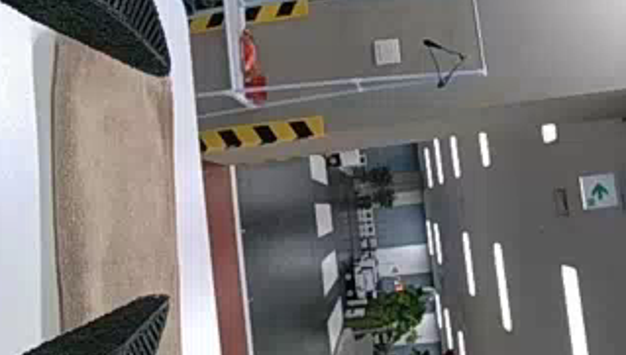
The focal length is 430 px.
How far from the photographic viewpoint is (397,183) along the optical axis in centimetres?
899.8

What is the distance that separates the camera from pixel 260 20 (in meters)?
2.251

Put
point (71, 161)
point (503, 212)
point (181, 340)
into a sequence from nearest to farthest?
point (71, 161) → point (181, 340) → point (503, 212)

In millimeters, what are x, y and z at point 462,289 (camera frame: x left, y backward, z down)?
(-2945, -8150, 2207)

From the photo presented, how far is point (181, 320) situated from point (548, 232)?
447.0 centimetres

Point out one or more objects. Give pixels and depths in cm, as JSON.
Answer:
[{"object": "towel", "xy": [114, 187], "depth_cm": 40.0}]

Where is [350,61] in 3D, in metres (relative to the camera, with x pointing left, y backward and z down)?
(-0.193, -2.157, -0.586)

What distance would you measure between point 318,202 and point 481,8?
521.8cm

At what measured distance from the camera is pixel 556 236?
3.968 m

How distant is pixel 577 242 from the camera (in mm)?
3517

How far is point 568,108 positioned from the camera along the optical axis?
2240 mm

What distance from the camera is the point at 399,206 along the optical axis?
353.59 inches

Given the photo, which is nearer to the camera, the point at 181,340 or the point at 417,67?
the point at 181,340

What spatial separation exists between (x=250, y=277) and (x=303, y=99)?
1715mm

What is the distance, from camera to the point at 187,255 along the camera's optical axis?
523mm

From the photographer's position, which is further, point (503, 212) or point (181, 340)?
point (503, 212)

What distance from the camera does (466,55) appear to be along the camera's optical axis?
204.7 cm

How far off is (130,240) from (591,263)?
3874 millimetres
